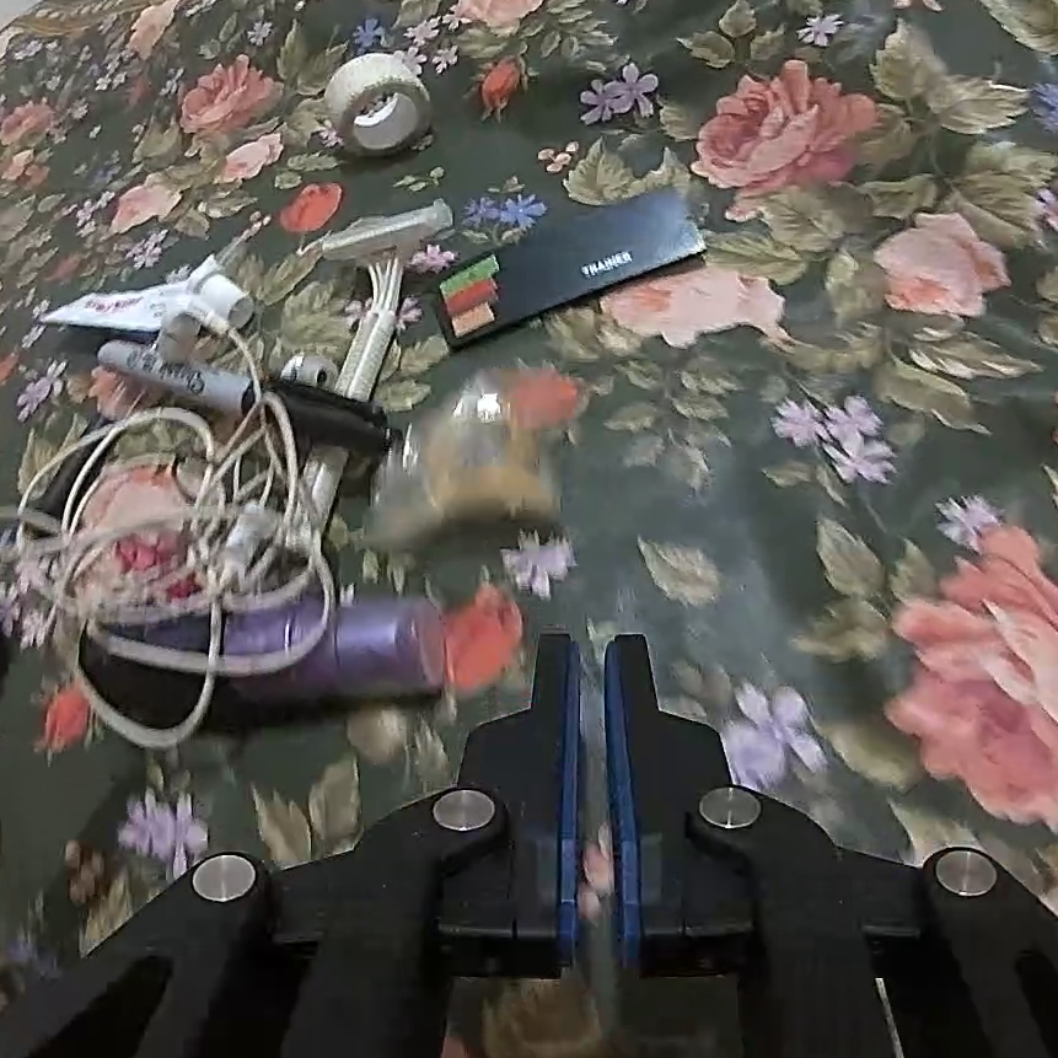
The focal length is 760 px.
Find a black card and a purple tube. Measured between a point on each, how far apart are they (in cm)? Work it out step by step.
Black card: pixel (575, 270), depth ≈ 20.1 cm
Purple tube: pixel (366, 645), depth ≈ 14.5 cm
Gap across the image ≈ 9.9 cm
Depth gap = 20.1 − 14.5 = 5.6 cm
Distance = √(gap across the image² + depth gap²) = √(9.9² + 5.6²) = 11.4 cm
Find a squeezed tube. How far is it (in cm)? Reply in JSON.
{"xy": [145, 301], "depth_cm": 23.3}
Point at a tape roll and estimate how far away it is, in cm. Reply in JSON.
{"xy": [379, 105], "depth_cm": 24.8}
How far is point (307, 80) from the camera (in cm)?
30.2
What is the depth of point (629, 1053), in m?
0.108
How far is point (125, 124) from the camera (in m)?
0.355
